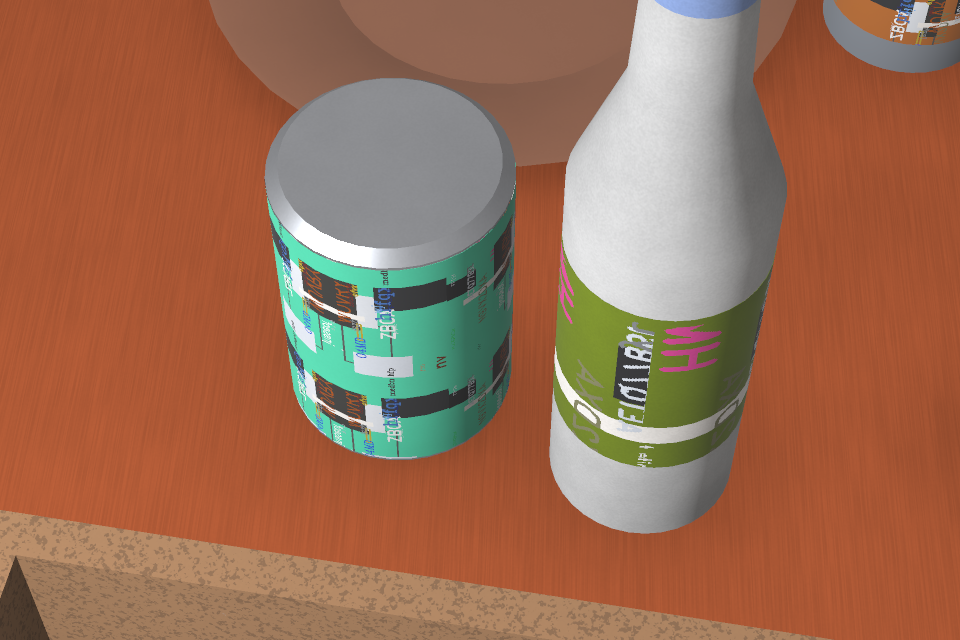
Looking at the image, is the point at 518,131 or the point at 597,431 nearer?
the point at 597,431

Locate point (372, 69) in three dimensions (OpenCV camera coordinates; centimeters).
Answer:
(-4.1, -9.5, 71.4)

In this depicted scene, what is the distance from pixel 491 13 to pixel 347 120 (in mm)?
191

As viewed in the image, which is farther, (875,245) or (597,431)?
(875,245)

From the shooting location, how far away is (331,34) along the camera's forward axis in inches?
28.55

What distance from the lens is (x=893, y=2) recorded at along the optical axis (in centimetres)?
69.9

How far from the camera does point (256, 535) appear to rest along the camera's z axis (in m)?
0.604

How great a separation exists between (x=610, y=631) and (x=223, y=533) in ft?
0.625

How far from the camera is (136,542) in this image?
46.6cm

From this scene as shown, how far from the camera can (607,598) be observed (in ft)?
1.940

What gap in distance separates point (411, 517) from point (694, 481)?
0.092 metres

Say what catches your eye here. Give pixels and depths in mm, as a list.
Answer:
- can (395, 264): 534 mm

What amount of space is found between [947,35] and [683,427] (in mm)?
238

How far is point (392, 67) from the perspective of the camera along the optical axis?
71.8 centimetres

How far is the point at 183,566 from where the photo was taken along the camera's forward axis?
46.2 cm

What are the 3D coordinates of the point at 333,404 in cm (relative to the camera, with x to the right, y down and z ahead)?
(-4.7, 2.7, 60.1)

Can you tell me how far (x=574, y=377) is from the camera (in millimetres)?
558
